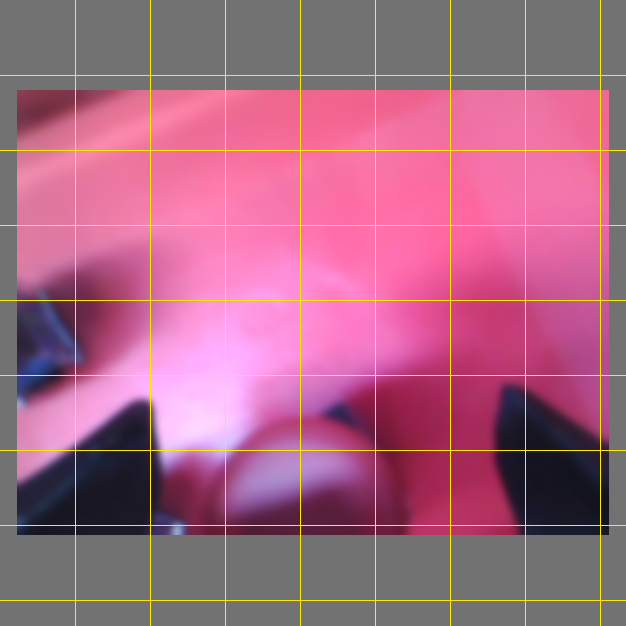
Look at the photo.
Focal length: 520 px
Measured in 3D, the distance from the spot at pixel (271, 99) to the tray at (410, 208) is 0.07 m.
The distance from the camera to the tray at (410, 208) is 0.18 m.
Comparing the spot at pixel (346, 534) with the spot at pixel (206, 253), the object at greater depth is the spot at pixel (206, 253).
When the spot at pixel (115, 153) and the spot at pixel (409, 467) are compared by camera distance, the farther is the spot at pixel (115, 153).
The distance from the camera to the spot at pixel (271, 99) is 0.19 m.
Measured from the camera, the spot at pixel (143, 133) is 0.20 m away.
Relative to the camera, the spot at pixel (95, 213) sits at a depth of 0.19 m.
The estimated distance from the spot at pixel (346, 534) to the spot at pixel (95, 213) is 0.15 m.
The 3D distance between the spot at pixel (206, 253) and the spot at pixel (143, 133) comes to 0.05 m.
